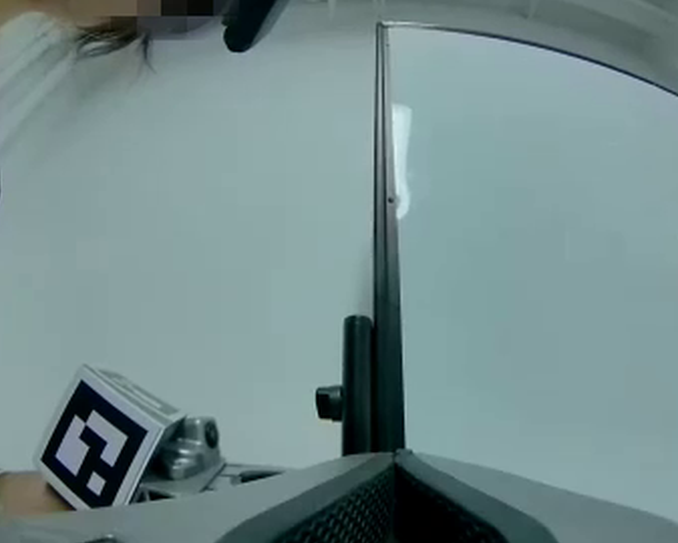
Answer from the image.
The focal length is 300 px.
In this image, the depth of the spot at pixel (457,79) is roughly 0.344 m.
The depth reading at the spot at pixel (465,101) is 0.320 m.
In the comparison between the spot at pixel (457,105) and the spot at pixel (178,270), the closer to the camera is the spot at pixel (457,105).
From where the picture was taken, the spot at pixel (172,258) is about 0.764 m away.
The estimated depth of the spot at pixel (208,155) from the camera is 0.925 m.
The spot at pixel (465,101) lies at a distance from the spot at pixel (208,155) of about 0.835 m.
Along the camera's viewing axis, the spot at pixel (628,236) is 0.223 m out.
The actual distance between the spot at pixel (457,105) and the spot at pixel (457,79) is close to 0.065 m.
